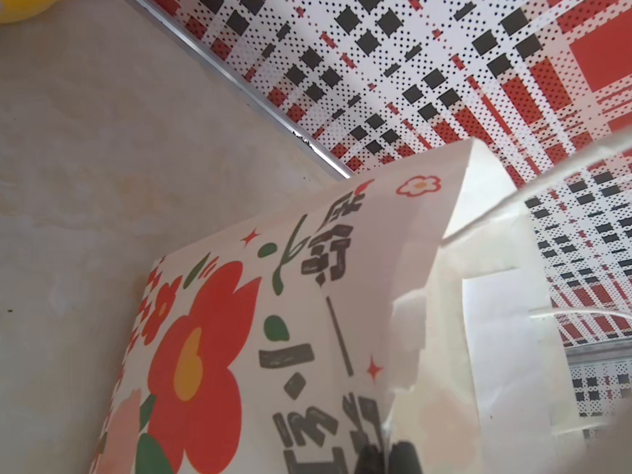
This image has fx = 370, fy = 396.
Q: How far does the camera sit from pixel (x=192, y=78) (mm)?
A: About 433 millimeters.
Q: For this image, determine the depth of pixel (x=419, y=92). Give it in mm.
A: About 450 millimeters.
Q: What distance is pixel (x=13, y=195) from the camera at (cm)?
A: About 31.0 centimeters.
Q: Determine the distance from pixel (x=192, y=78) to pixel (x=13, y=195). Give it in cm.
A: About 19.7 centimeters.
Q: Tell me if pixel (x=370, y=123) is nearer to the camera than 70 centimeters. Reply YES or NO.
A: YES.
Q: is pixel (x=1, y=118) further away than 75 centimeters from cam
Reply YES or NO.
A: NO.
